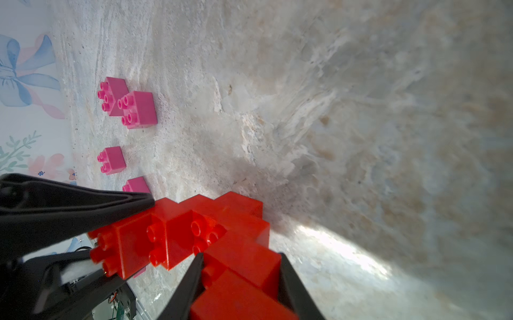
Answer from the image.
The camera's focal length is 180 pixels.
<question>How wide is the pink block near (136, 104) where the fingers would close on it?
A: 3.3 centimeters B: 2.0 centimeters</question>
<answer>A</answer>
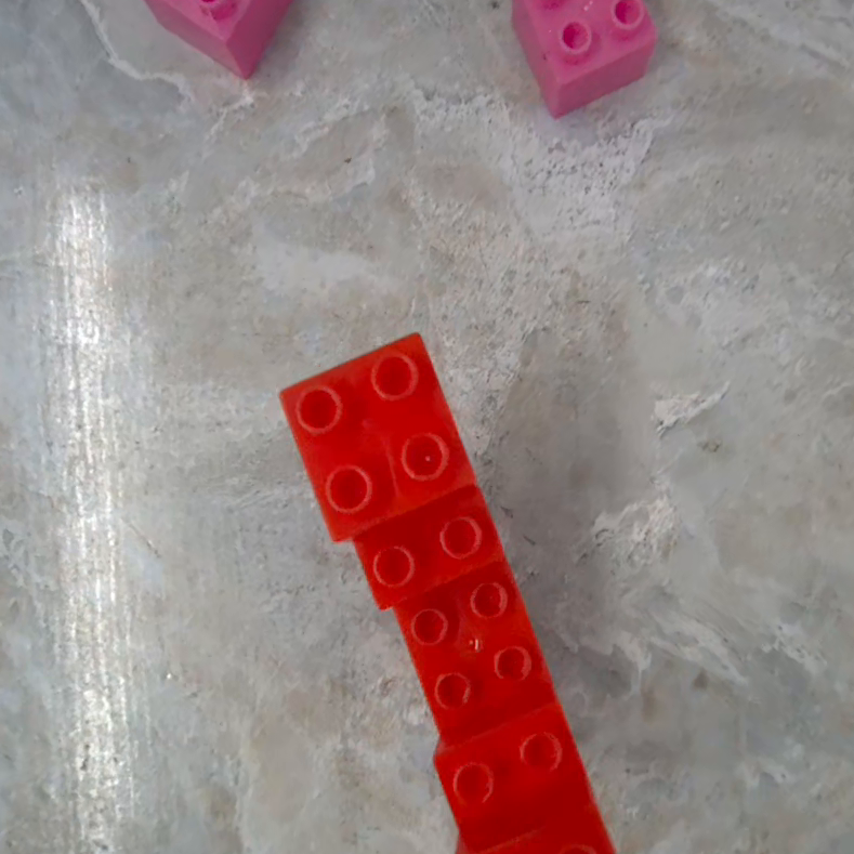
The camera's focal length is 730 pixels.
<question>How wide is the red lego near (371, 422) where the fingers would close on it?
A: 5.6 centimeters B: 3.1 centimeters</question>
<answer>B</answer>
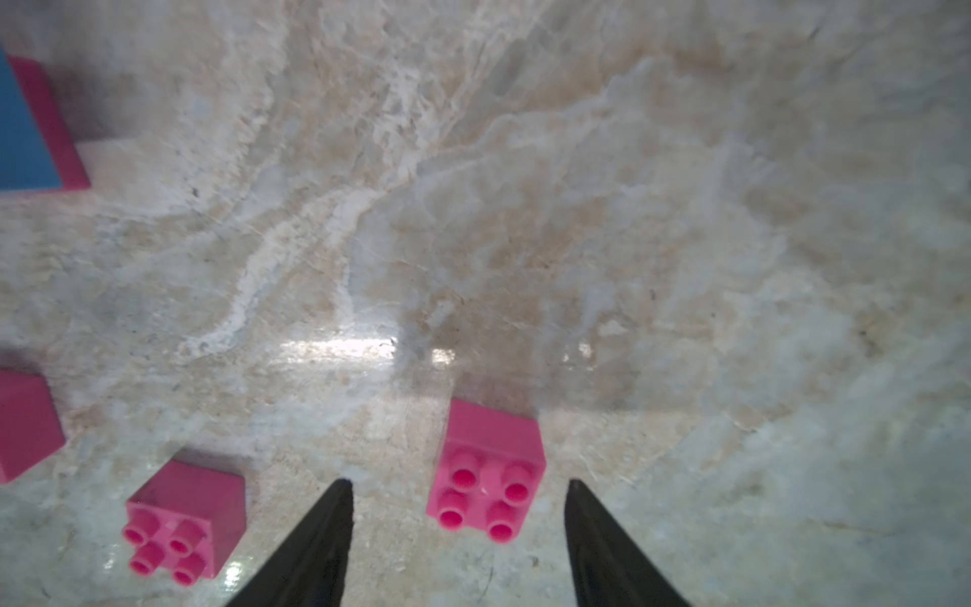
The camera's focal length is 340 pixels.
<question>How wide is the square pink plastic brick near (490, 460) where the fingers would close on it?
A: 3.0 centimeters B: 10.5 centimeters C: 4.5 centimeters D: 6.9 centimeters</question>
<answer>A</answer>
